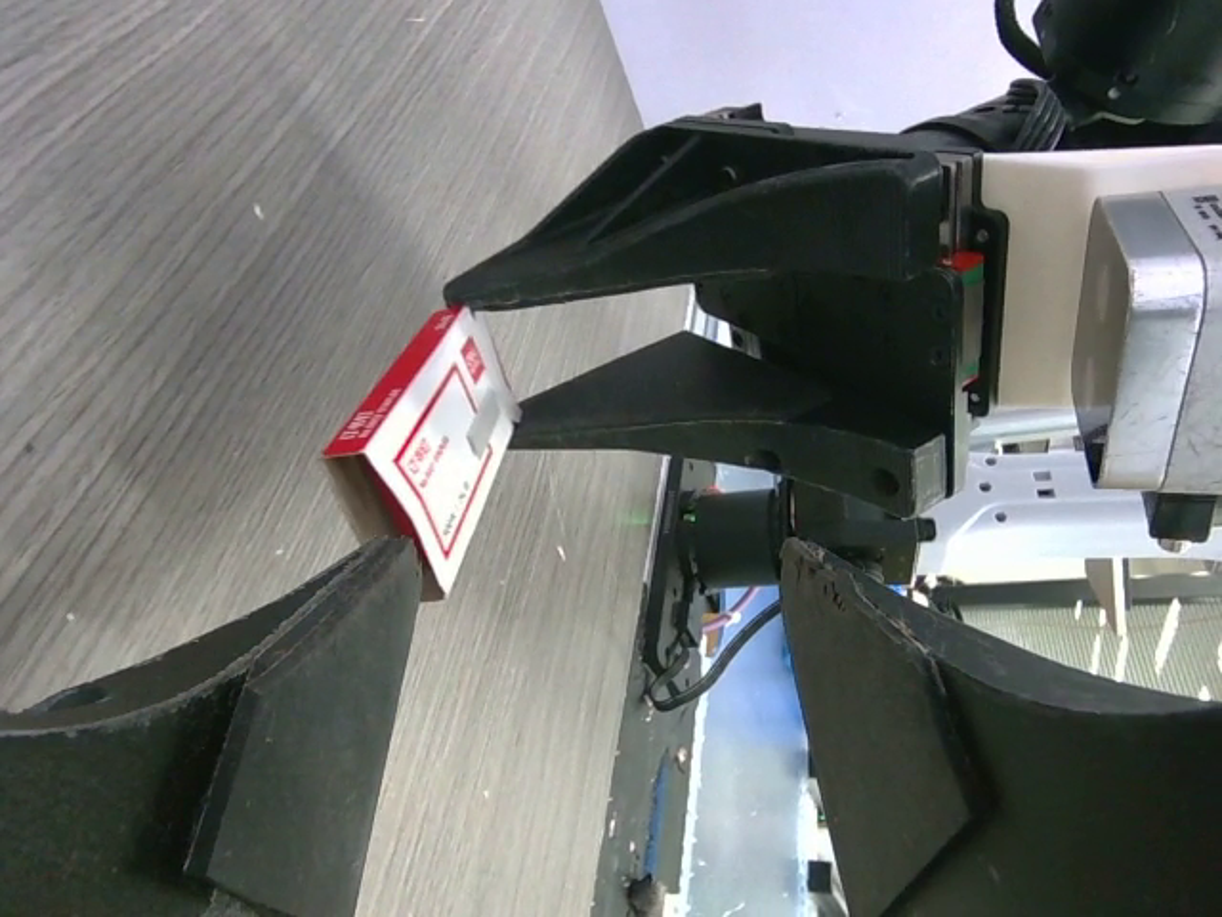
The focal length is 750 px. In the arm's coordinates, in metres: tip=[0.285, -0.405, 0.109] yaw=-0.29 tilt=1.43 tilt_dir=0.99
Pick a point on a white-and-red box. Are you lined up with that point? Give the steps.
White-and-red box: pixel (413, 463)
Where the gripper would land, going straight down: (459, 569)
Offset right in the picture: about -0.018 m
Offset up in the picture: about 0.018 m
Picture right, in the arm's axes = (cos(yaw), sin(yaw)) = (cos(-0.29), sin(-0.29)) = (0.958, -0.286)
Picture up, in the arm's axes = (-sin(yaw), cos(yaw)) = (0.286, 0.958)
Move = offset right * picture right + offset up * picture up = -0.018 * (0.958, -0.286) + 0.018 * (0.286, 0.958) = (-0.012, 0.022) m
New position = tip + move = (0.285, -0.405) + (-0.012, 0.022) = (0.273, -0.383) m
Length of the move = sqrt((-0.012)^2 + 0.022^2) = 0.025 m
Lined up (within 0.02 m)? 0.025 >= 0.02, so no
